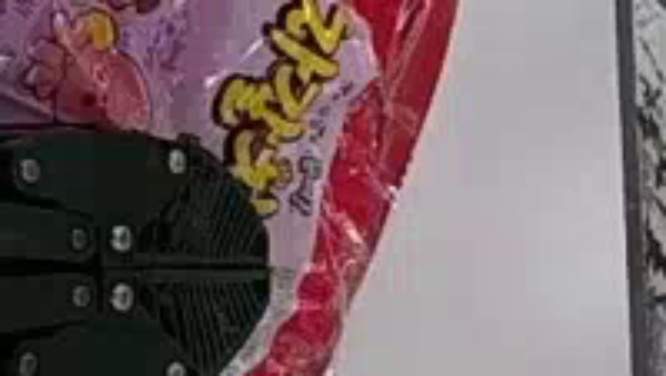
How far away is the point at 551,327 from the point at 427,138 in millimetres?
125

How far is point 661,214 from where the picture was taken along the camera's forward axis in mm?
2385

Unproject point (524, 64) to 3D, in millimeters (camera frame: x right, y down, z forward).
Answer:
(108, -70, 404)

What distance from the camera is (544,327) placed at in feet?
1.179

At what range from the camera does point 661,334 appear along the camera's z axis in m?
2.193

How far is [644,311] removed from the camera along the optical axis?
83.91 inches

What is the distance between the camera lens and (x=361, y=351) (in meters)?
0.271

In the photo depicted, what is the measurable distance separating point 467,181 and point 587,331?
0.413 ft

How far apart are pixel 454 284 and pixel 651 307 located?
2124 millimetres

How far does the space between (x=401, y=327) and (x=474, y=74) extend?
143 millimetres

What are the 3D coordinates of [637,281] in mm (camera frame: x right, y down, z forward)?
(953, 288, 2136)

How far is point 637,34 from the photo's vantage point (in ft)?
8.392

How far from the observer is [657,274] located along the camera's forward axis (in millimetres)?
2255

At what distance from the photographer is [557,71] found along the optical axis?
42.8 centimetres

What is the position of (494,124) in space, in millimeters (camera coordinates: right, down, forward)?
(83, -33, 368)

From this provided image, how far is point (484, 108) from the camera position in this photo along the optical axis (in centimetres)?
36.5
